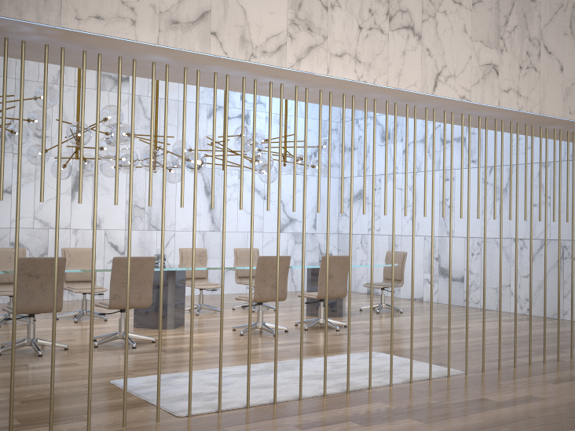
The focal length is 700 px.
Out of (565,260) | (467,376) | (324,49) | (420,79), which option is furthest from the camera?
(565,260)

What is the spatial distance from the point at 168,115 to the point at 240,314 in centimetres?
450

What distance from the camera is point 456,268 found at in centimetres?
1274

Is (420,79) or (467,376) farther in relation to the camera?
(467,376)

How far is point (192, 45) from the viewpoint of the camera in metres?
4.61

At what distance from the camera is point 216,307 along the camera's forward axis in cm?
1117

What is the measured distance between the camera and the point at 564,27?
22.9 feet

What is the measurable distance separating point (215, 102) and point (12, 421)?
248 centimetres

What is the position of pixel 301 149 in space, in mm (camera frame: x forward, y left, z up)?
(15008, -297, 1424)

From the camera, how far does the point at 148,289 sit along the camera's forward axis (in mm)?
7801

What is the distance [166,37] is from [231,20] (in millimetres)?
517

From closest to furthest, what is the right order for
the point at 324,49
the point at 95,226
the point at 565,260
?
the point at 95,226, the point at 324,49, the point at 565,260

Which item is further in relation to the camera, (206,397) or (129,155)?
(129,155)

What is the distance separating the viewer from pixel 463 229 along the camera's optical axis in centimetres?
1263

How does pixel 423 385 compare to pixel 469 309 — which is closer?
pixel 423 385

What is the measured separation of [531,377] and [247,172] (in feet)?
28.4

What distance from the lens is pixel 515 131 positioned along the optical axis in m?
7.94

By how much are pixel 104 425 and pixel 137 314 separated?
4.49 metres

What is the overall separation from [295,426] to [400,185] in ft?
32.0

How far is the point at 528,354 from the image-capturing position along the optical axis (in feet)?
25.4

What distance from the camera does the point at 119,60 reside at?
4.60m

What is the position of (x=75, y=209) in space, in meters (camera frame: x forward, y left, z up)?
(12.20, 3.72, 0.11)

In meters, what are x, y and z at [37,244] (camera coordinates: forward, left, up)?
(11.83, 4.25, -0.49)
